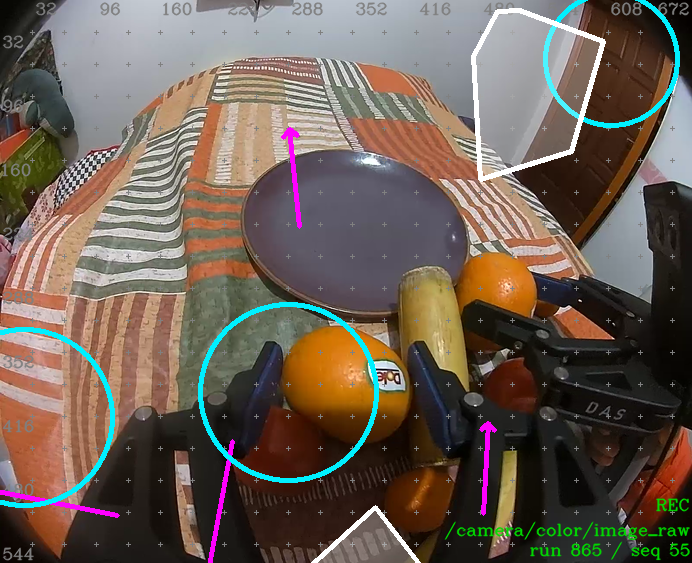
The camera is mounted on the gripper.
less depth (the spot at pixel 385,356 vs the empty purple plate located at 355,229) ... spot at pixel 385,356
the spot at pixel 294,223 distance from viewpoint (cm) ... 20.9
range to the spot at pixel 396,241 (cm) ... 21.9
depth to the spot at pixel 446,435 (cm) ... 6.2
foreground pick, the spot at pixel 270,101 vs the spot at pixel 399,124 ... spot at pixel 270,101
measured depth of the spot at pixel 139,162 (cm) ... 25.2
